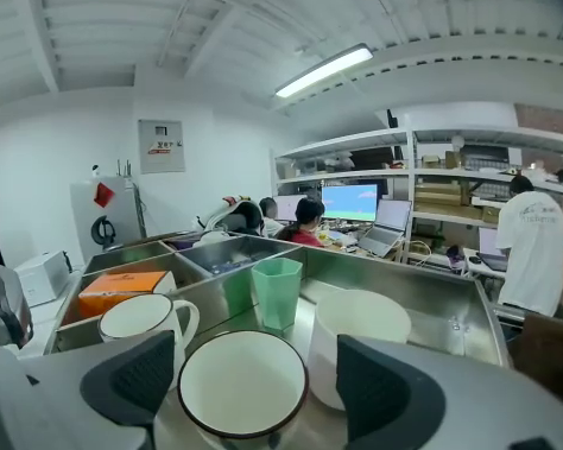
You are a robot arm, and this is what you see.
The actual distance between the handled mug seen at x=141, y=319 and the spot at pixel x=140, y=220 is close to 1.81 m.
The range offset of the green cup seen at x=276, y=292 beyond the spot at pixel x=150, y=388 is 0.18 m.
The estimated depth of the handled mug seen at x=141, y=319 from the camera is 0.14 m.
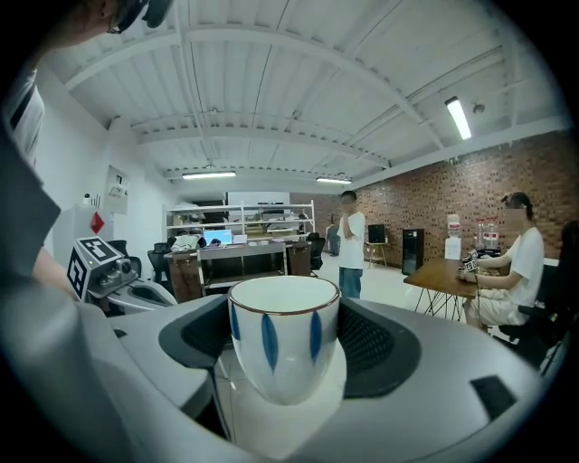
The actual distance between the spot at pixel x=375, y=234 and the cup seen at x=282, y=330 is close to 3.94 m.
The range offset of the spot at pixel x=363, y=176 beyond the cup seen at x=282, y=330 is 3.81 m.
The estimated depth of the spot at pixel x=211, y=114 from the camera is 1.41 m.
